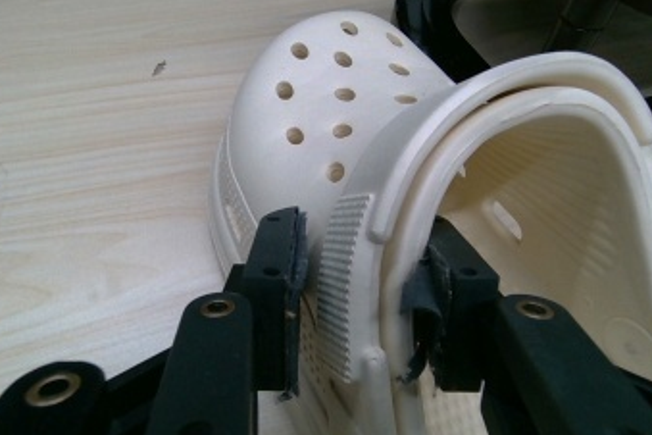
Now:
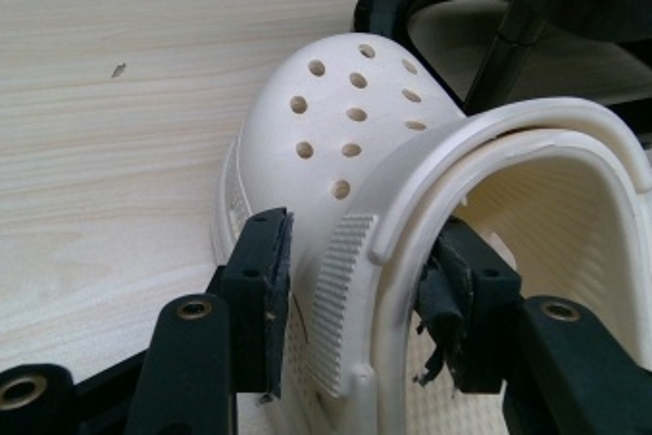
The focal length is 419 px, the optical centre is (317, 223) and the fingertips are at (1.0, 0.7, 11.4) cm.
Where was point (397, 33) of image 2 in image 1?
[436, 19]
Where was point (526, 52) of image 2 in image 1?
[594, 37]
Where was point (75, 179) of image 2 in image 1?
[120, 179]
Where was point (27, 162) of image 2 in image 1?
[74, 163]
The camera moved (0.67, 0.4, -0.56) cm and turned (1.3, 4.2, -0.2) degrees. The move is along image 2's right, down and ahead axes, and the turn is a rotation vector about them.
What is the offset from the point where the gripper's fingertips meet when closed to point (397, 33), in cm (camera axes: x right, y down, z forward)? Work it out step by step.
Match in image 1: (436, 19)
Lens distortion: small
Without the rotation = (436, 19) rotated by (-1.3, -4.2, 0.2) degrees = (403, 34)
Shift in x = 403 - 397 = 6 px, too small to triangulate
Depth ≈ 29.2 cm
Right of the camera = (x - centre x) · depth / focal length = (397 - 317) · 29.2 / 419 = 5.6 cm
Down from the camera = (y - centre y) · depth / focal length = (33 - 223) · 29.2 / 419 = -13.2 cm
Offset = (right, down, depth) - fingertips = (5.6, -13.2, 29.2) - (1.0, 0.7, 11.4) = (4.6, -13.9, 17.8) cm
Between the fingers? no
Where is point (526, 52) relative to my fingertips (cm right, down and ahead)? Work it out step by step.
Match in image 1: (594, 37)
Lens distortion: small
Without the rotation = (594, 37) rotated by (-1.3, -4.2, 0.2) degrees = (550, 57)
Shift in x = 550 - 526 = 24 px
Pixels from centre = 550 - 317 = 233 px
Depth = (focal length · move right - pixels from centre · move ahead) / shift = (419 · 0.67 - 233 · (-0.56)) / 24 = (280.73 - (-130.48)) / 24 = 411.21 / 24 = 17.1 cm
Right of the camera = (x - centre x) · depth / focal length = (526 - 317) · 17.1 / 419 = 8.5 cm
Down from the camera = (y - centre y) · depth / focal length = (52 - 223) · 17.1 / 419 = -7.0 cm
Offset = (right, down, depth) - fingertips = (8.5, -7.0, 17.1) - (1.0, 0.7, 11.4) = (7.5, -7.7, 5.7) cm
Between the fingers? no
